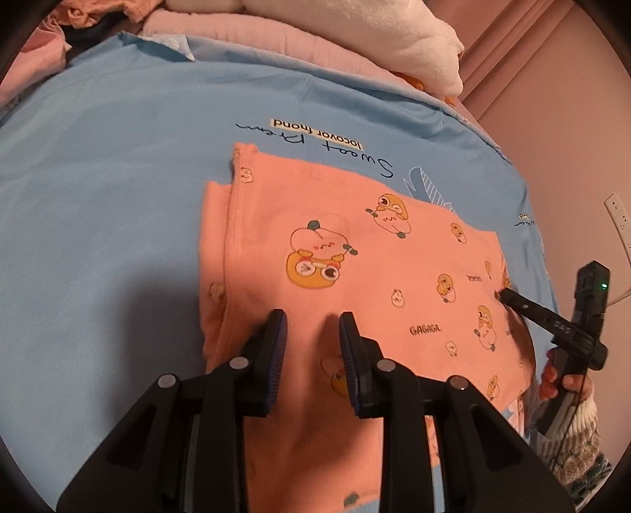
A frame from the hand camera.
camera range to the surface at (472, 202) ... 13.5 inches
depth at the peach cartoon-print garment @ (355, 276) ... 5.9 inches
distance to the surface at (409, 169) minus distance to the surface at (482, 279) ... 2.6 inches
